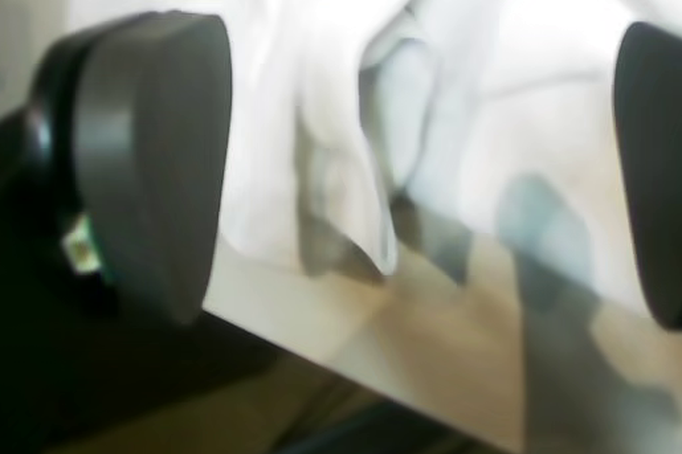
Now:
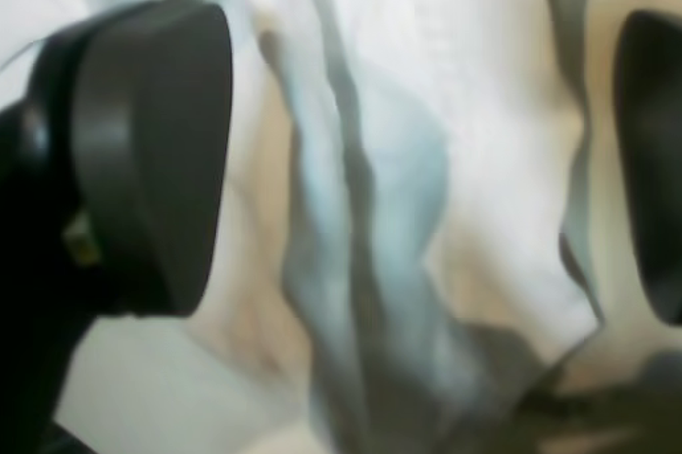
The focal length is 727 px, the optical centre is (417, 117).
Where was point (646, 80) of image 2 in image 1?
on the gripper
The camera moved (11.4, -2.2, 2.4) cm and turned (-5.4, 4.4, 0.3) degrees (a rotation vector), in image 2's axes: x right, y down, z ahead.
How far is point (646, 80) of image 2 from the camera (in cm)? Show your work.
Same point in image 1: it moves with the camera, so can't triangulate
Depth by eye ≈ 9.4 cm
